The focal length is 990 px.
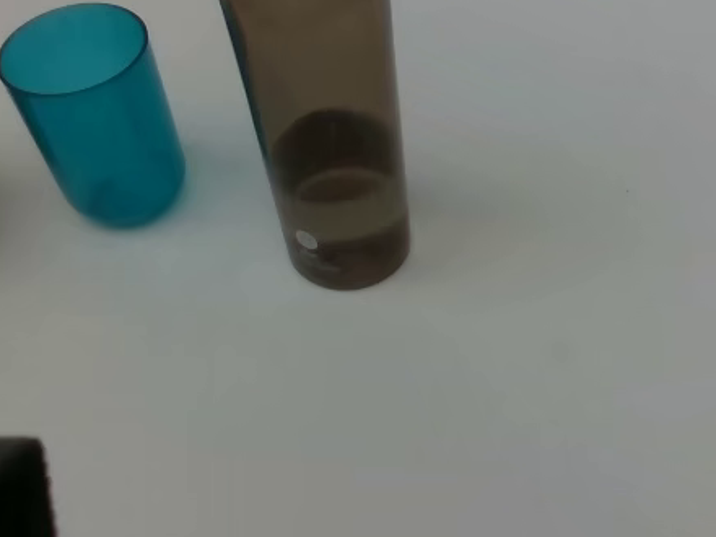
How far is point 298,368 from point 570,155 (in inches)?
7.64

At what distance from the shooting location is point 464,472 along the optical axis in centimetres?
42.3

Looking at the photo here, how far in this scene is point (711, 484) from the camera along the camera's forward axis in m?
0.416

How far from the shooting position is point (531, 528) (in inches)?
16.05

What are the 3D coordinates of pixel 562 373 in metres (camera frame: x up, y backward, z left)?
(-0.048, -0.451, -0.093)

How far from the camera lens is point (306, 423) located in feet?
1.443

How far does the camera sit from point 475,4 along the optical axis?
2.025 feet

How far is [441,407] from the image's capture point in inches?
17.40

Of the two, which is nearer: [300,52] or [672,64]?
[300,52]

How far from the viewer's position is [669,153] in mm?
534

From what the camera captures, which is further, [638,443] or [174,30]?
[174,30]

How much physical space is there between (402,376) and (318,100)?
14.5 centimetres

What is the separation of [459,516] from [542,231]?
0.522ft

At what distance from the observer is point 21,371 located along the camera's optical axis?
18.07 inches

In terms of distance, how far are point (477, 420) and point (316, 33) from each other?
189 mm

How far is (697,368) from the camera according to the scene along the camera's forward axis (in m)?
0.450

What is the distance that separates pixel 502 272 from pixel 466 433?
9.1 centimetres

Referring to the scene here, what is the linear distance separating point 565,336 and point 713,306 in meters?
0.075

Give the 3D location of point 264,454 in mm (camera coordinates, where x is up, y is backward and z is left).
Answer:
(-80, -431, 40)

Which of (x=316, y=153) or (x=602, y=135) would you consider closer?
(x=316, y=153)

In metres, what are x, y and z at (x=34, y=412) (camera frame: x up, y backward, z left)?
(-0.062, -0.446, 0.140)
